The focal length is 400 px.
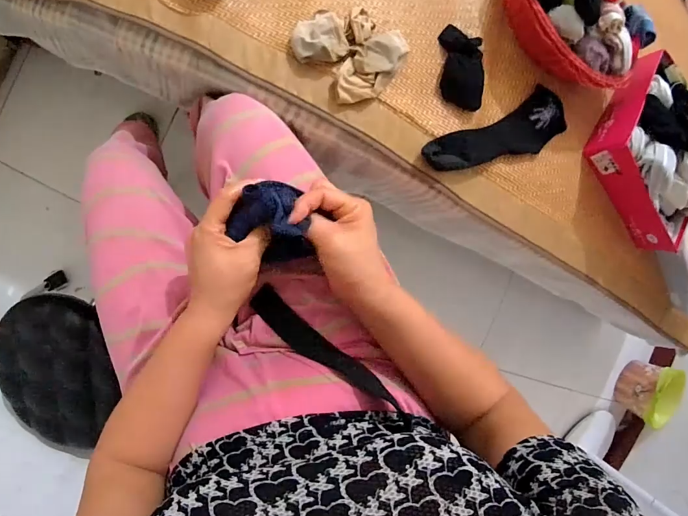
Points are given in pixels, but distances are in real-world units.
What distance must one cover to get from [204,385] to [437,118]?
434mm

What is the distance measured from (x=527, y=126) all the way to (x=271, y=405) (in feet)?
1.691

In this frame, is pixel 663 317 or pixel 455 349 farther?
pixel 663 317

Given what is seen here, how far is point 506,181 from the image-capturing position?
53.7 centimetres

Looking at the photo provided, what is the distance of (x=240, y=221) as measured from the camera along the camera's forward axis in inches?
13.81

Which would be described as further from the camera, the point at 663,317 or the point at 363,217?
the point at 663,317

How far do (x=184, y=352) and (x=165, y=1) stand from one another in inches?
16.72

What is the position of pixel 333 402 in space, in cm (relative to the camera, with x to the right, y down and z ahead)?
(-0.7, 13.2, 34.9)

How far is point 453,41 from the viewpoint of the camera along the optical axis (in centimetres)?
47.9

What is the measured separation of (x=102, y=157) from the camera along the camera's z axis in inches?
16.50

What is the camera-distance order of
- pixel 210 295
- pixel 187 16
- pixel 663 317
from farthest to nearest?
1. pixel 663 317
2. pixel 187 16
3. pixel 210 295

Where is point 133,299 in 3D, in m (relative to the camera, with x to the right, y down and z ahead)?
(-0.227, 0.050, 0.392)

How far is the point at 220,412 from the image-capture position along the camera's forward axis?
33.9 cm

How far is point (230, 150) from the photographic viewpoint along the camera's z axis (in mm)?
431

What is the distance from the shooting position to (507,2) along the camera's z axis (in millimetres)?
512

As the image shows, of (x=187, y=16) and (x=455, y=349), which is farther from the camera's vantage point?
(x=187, y=16)

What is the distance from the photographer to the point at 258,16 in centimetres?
43.7

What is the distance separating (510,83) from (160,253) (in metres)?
0.546

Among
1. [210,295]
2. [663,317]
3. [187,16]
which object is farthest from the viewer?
[663,317]

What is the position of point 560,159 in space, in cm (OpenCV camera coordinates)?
(35.1, -14.5, 56.0)

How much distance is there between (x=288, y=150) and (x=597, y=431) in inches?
62.51

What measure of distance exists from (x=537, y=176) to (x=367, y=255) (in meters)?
0.361

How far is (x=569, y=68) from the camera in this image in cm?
47.4
